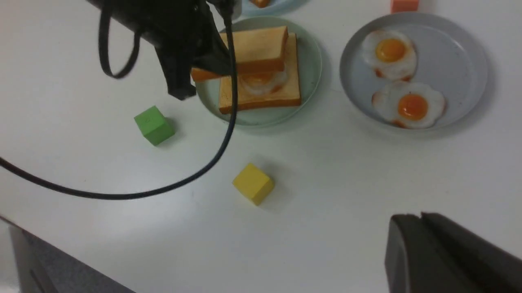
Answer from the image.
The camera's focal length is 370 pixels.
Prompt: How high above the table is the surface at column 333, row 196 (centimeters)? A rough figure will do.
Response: 0 cm

